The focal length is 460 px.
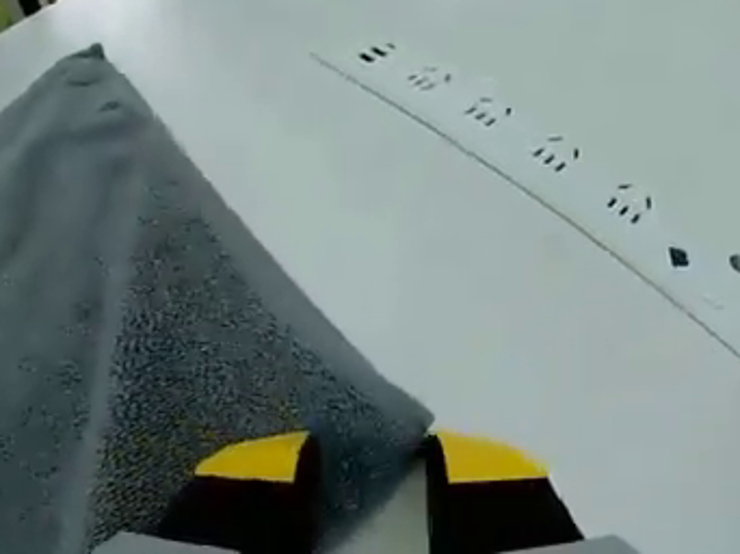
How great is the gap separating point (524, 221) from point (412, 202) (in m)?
0.047

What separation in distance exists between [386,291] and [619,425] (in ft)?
0.307

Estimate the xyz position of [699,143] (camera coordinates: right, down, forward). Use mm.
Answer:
(188, -70, 202)

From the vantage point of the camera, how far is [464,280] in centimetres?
16.3

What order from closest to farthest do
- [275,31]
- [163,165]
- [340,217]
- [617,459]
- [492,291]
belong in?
[617,459] < [492,291] < [340,217] < [163,165] < [275,31]

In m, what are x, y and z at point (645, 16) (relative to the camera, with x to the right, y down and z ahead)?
(0.247, -0.222, 0.301)

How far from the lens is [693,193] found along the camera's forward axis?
0.182 m

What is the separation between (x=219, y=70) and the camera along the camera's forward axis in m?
0.256

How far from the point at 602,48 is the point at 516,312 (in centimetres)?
22.9

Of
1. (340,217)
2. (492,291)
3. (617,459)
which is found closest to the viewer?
(617,459)

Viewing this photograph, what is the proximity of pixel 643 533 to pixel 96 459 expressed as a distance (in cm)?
17.4

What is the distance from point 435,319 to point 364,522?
0.071m

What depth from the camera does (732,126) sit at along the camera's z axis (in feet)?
0.697

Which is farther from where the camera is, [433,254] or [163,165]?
[163,165]

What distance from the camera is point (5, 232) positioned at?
7.36 inches

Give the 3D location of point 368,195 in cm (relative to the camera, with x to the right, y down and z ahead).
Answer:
(0.0, -3.4, 18.8)

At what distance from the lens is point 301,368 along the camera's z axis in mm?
140

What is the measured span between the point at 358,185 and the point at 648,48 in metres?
0.259

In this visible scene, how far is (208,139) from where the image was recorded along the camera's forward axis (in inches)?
8.48

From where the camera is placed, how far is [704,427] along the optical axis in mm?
122

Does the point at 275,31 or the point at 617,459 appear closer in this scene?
the point at 617,459

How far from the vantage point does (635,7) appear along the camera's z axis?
0.311m

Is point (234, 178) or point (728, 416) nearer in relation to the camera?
point (728, 416)
